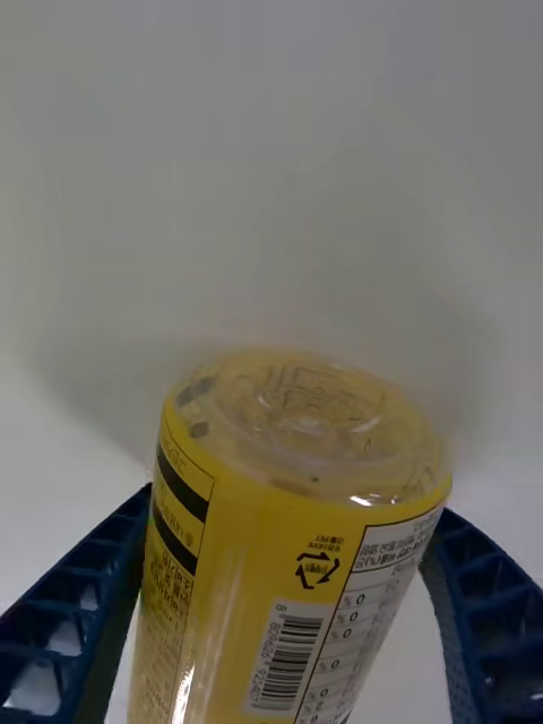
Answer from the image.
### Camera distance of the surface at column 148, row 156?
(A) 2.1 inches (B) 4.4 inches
B

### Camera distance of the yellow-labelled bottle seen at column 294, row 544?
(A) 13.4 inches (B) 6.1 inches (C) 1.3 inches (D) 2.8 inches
D

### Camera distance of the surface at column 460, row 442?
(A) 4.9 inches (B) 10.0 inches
A

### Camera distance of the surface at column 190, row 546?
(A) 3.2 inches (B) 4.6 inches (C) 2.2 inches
A

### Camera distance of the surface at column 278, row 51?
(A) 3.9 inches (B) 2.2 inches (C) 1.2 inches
A

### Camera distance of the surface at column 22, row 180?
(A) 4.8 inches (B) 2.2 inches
A

